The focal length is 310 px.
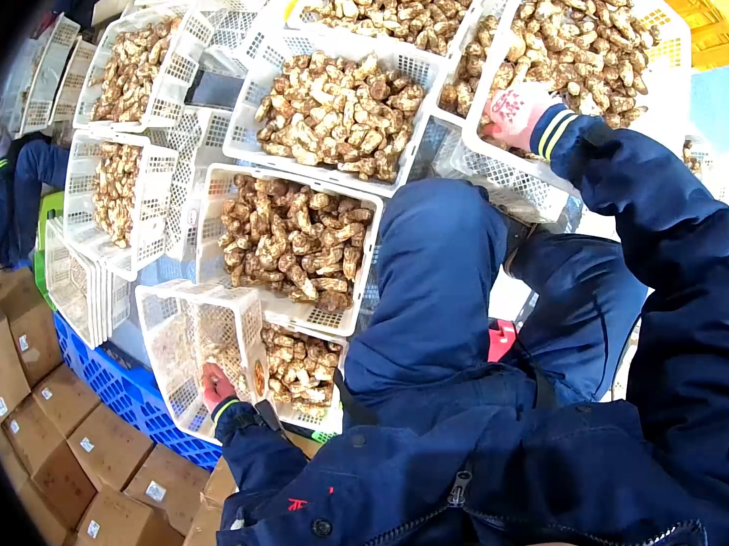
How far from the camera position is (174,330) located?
75.8 centimetres

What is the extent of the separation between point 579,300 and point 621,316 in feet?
0.24

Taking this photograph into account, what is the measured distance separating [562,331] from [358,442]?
1.126 feet

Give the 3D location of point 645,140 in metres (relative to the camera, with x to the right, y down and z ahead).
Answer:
(0.246, -0.127, 0.172)

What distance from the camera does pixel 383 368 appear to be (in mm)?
425

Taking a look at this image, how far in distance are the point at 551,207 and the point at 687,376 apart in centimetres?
58.8

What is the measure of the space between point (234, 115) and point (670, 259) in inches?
33.63

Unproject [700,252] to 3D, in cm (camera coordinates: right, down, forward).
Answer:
(25.7, -1.8, 13.0)

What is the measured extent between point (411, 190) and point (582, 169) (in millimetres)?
206

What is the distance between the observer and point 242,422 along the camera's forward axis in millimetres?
465

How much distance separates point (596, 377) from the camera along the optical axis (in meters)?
0.35

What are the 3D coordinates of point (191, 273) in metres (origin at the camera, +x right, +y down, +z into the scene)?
(-0.601, 0.001, 0.937)

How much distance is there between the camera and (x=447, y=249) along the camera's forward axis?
0.34 metres

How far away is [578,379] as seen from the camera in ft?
1.18

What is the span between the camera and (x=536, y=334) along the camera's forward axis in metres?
0.44

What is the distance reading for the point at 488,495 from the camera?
0.15m

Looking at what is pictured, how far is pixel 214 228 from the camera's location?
2.514 feet
